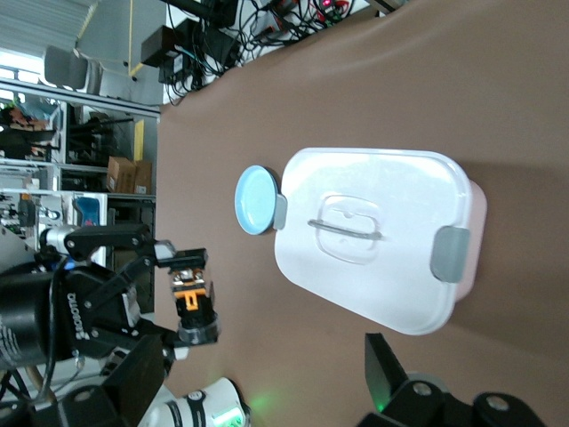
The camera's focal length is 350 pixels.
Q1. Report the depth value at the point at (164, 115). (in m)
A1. 1.462 m from the camera.

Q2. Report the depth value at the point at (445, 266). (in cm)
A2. 40.3 cm from the camera.

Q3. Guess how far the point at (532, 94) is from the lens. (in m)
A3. The depth is 0.468 m.

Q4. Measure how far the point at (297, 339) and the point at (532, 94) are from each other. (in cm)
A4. It comes to 65.7 cm.

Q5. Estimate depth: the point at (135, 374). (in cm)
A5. Looks like 12.2 cm.

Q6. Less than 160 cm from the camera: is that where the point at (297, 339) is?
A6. Yes

